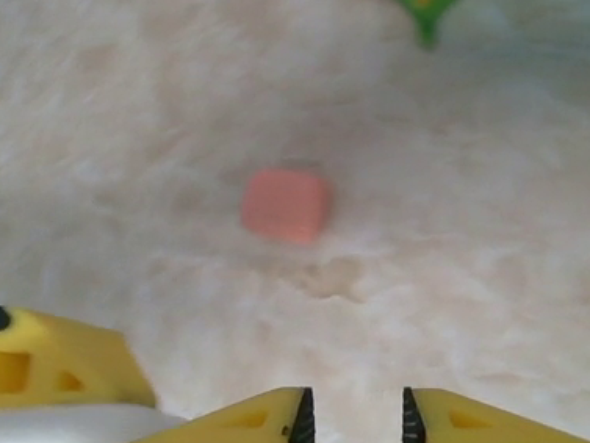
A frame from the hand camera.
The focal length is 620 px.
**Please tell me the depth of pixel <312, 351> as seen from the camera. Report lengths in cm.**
37.4cm

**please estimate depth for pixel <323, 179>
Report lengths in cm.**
39.6cm

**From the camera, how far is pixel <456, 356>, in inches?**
12.8in

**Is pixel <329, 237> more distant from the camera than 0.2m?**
yep

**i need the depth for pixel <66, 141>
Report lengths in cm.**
55.9cm

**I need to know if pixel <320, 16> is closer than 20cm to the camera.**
nope

